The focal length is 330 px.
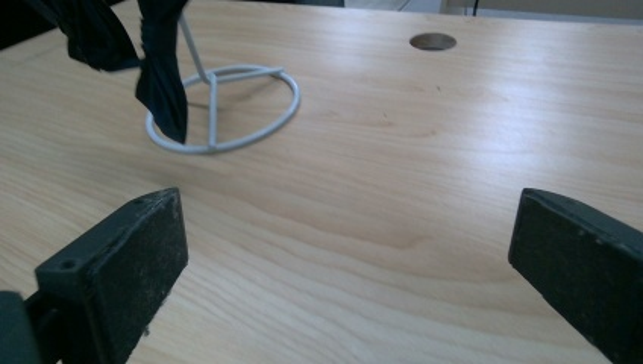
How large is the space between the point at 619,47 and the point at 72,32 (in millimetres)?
445

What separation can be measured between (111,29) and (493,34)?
0.361m

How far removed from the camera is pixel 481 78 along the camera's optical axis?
0.971ft

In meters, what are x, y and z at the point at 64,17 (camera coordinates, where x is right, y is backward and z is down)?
(-0.138, -0.176, -0.088)

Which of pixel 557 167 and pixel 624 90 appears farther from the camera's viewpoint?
pixel 624 90

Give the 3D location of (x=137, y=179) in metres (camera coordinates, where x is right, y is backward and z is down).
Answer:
(-0.133, -0.239, -0.001)

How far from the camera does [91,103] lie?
32.6 cm

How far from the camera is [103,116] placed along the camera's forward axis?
1.009 feet

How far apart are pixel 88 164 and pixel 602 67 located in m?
0.443

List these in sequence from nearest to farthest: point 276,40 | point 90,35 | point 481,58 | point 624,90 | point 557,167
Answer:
point 90,35
point 557,167
point 624,90
point 481,58
point 276,40

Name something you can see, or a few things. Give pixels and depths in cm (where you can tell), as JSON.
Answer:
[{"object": "round base ring", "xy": [228, 114]}, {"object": "fabric", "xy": [159, 69], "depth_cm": 18.0}]

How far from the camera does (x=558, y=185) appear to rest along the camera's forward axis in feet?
0.659

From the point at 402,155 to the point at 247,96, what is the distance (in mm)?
159

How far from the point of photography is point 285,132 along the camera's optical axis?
26.3cm

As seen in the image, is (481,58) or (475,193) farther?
(481,58)

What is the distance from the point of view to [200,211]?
21.2 cm

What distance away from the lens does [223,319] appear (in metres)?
0.160

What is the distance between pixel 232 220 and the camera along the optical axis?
0.204 meters
